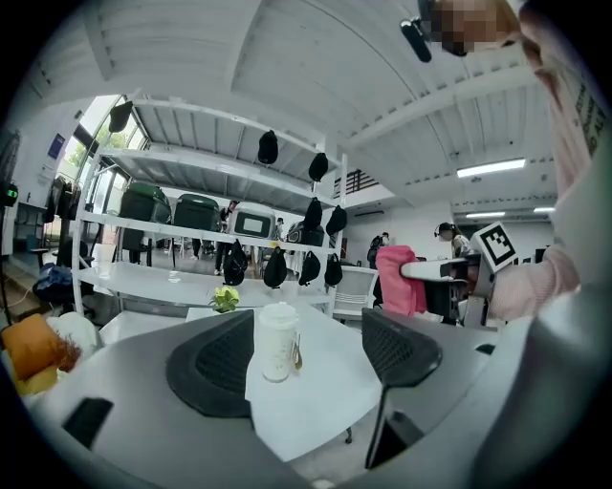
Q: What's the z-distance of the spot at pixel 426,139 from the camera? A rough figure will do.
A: 160 cm
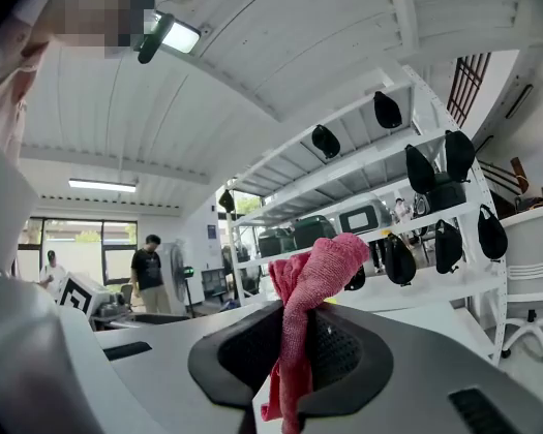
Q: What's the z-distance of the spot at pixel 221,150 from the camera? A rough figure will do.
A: 257 cm
